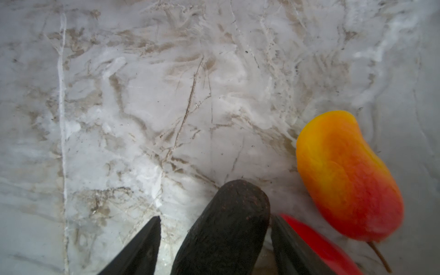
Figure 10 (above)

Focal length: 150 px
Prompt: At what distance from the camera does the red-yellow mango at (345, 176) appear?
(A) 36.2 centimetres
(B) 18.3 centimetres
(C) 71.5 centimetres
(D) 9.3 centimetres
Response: D

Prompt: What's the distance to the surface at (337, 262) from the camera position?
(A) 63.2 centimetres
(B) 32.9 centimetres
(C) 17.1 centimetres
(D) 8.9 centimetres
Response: D

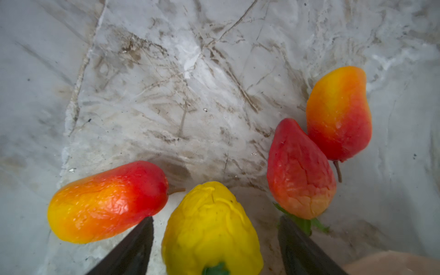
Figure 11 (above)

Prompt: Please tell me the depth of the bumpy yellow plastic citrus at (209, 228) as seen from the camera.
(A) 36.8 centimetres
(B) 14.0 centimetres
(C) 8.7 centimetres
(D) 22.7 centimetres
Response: C

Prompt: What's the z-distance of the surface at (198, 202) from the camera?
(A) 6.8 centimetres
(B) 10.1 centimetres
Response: B

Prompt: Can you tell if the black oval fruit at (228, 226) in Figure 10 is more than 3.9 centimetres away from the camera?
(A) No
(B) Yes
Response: B

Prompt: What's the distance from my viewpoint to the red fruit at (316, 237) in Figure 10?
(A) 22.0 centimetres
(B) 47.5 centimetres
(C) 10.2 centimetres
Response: C

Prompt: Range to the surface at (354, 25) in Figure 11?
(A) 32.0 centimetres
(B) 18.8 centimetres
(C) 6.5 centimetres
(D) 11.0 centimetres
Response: B

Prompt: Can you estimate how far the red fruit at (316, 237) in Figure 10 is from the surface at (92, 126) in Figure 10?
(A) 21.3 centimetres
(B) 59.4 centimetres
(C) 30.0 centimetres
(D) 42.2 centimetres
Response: A

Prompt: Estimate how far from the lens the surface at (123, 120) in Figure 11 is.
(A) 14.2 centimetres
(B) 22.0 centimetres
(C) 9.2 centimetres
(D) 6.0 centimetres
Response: A

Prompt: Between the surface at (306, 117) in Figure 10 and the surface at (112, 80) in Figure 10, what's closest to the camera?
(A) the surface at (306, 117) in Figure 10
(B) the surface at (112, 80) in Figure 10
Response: A

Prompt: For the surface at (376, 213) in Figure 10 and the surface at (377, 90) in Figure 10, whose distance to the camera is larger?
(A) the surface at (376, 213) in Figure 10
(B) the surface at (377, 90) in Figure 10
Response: B

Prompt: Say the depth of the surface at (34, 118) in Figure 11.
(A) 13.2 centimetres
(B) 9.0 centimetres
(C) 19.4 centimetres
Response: A

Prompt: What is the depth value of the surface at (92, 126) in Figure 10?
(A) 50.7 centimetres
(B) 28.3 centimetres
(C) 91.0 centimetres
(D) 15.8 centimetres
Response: D

